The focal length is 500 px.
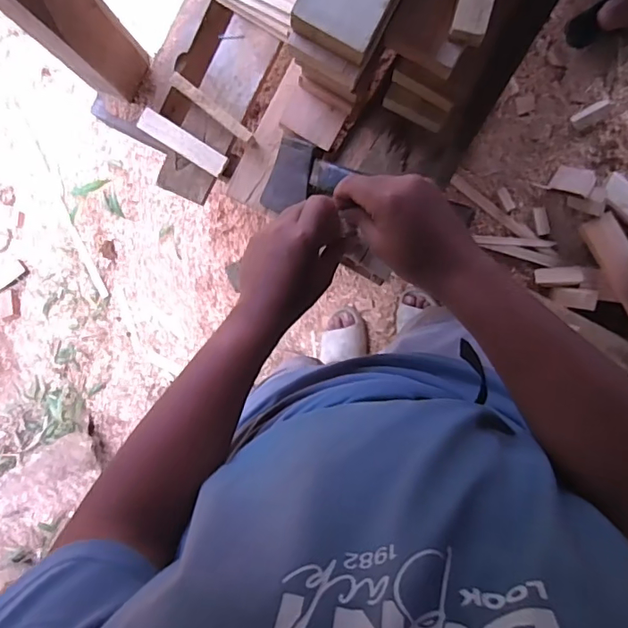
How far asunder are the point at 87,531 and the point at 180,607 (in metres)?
0.207

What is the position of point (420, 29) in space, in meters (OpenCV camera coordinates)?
(0.113, -0.302, 0.535)

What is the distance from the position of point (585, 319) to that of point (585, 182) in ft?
1.155

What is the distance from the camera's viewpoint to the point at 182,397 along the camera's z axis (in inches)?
18.48

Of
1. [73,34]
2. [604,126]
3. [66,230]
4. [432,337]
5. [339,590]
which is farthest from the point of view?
[66,230]

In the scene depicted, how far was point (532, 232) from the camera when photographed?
135.7cm

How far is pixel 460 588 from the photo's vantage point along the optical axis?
0.242 metres

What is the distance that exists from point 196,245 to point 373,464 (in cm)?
126.2

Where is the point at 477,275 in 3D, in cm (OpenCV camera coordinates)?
(13.7, -3.2, 41.9)

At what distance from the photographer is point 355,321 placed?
1402 mm

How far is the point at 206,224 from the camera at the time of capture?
137.2cm

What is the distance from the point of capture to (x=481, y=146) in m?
1.379

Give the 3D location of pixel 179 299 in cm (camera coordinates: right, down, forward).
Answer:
(-44.6, -4.7, 166.2)

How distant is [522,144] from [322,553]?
1.368m

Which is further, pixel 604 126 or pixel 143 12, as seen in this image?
pixel 143 12

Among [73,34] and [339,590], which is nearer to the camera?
[339,590]

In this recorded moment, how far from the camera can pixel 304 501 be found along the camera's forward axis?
0.300 metres

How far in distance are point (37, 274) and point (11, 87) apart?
28.29 inches

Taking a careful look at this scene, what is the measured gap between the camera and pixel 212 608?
22.8 cm

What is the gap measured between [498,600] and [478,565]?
21 millimetres

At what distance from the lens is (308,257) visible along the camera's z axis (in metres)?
0.512

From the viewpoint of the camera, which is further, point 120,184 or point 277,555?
point 120,184

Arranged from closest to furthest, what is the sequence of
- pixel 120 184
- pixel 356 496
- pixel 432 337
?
pixel 356 496 → pixel 432 337 → pixel 120 184
